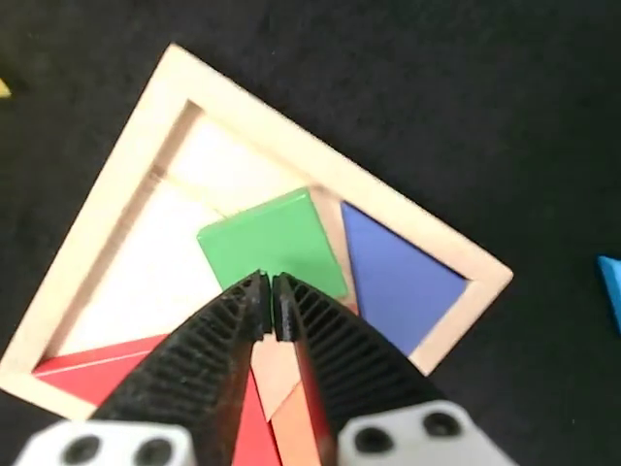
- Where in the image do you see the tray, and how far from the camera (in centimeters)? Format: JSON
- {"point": [109, 202], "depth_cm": 13.1}
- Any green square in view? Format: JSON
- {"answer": true}
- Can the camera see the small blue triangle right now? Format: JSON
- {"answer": true}
